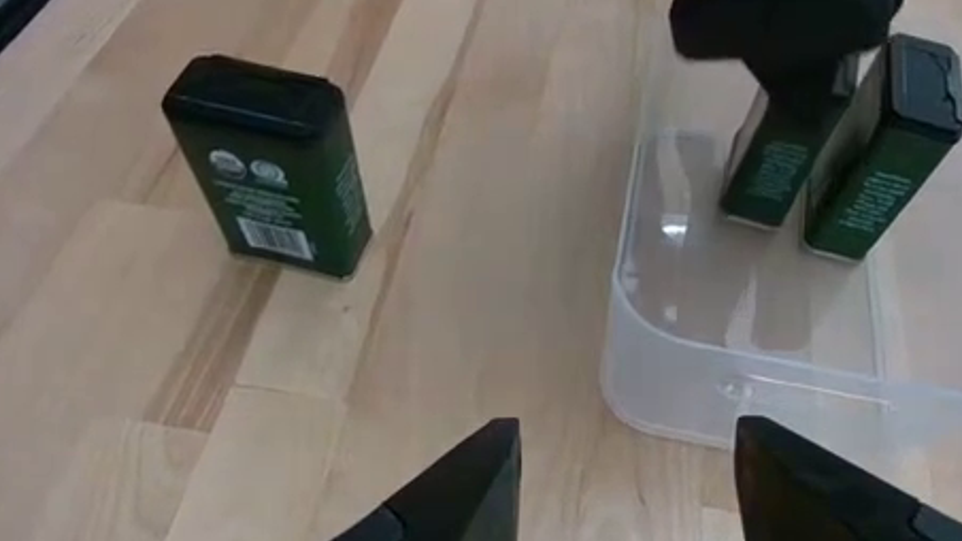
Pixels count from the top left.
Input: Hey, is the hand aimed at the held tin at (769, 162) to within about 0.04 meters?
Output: no
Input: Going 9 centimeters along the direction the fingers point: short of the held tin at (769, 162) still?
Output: yes
